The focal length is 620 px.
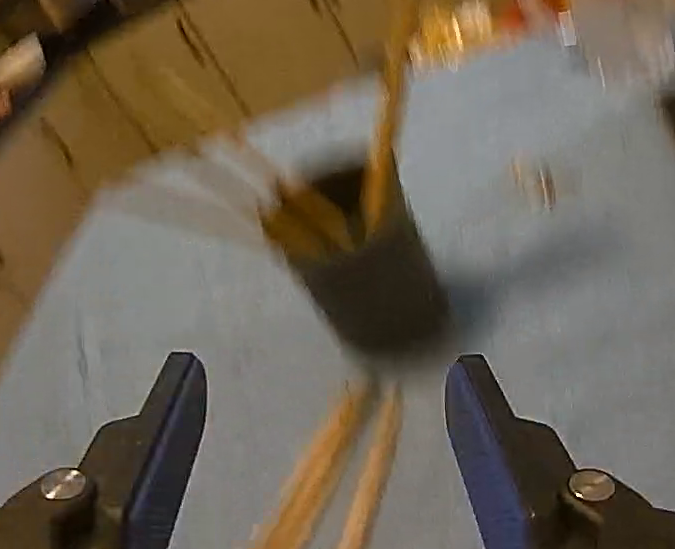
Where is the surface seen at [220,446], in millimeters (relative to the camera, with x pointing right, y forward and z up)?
(-72, 372, -109)

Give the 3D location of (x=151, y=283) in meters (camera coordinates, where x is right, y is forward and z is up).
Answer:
(-0.168, 0.543, -0.010)

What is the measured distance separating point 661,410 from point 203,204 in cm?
46.7

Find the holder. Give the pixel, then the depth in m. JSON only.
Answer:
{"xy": [381, 290], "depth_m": 0.332}

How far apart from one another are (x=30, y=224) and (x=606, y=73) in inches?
51.48

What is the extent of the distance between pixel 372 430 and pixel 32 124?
140.5cm

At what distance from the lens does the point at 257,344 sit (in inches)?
16.75

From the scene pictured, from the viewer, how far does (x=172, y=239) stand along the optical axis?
58.4cm

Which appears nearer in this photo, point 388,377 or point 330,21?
point 388,377

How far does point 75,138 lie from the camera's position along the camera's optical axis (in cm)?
153.7

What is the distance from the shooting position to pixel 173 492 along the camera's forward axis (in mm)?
94

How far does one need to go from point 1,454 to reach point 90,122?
4.455ft

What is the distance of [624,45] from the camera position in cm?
42.7

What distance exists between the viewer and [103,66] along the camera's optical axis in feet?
5.420

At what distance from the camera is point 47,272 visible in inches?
54.08

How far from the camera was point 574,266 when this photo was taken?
1.143ft

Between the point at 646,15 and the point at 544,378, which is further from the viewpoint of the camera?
the point at 646,15

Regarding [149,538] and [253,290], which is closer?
[149,538]
